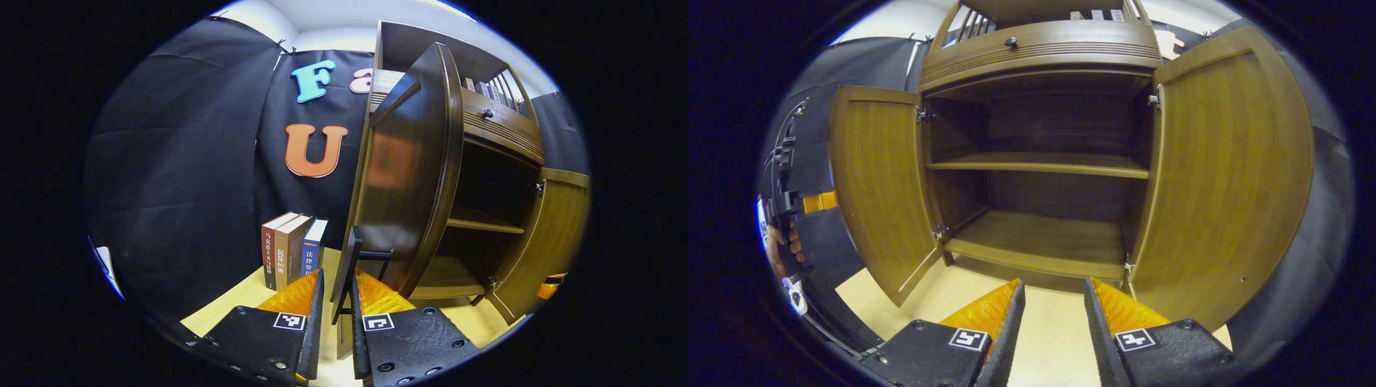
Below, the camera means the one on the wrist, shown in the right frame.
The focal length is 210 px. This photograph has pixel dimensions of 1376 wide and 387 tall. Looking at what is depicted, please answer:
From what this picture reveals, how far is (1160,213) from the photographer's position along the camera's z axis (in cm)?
27.7

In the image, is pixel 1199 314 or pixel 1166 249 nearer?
pixel 1199 314

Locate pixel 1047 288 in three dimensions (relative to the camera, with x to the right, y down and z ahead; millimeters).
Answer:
(39, 305, 511)

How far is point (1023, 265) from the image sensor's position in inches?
18.95

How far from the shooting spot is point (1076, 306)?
0.432 meters

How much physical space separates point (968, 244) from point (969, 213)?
153 millimetres

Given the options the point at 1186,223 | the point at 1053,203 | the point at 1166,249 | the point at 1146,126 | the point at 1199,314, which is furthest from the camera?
the point at 1053,203

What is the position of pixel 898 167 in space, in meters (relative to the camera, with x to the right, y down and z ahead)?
(-0.322, -0.073, 0.398)

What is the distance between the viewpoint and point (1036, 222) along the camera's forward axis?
70.2 centimetres

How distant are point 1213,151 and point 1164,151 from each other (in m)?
0.133

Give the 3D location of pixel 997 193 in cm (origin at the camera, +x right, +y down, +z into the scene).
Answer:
(-13.8, -0.1, 79.1)

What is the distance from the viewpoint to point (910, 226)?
451mm

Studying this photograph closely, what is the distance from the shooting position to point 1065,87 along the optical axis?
0.437m

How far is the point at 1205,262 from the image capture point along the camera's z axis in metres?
0.137

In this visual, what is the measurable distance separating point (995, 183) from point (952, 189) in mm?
210

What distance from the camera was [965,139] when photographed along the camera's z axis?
0.597m

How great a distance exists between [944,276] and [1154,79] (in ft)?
2.627

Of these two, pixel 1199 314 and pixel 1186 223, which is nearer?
pixel 1199 314

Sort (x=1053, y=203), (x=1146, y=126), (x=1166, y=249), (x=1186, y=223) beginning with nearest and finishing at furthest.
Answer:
(x=1186, y=223) < (x=1166, y=249) < (x=1146, y=126) < (x=1053, y=203)

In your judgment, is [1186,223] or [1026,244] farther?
[1026,244]

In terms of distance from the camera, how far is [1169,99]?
0.215m

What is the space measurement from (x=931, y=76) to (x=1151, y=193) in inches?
22.52

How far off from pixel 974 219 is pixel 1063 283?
0.407m
